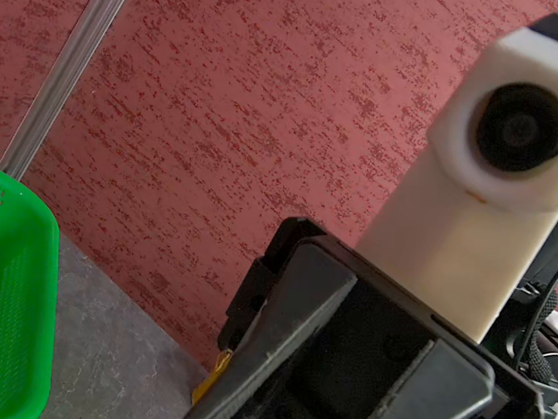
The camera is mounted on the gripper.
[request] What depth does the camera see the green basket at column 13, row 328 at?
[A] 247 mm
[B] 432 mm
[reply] [B] 432 mm
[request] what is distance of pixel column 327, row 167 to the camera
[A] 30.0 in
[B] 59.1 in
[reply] [A] 30.0 in
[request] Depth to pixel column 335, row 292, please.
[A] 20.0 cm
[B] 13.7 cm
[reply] [B] 13.7 cm
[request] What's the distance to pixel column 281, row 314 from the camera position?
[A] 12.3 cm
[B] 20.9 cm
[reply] [A] 12.3 cm
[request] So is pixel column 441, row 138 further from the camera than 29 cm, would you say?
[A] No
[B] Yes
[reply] [A] No
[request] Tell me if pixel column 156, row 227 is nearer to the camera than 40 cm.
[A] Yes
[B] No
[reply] [B] No
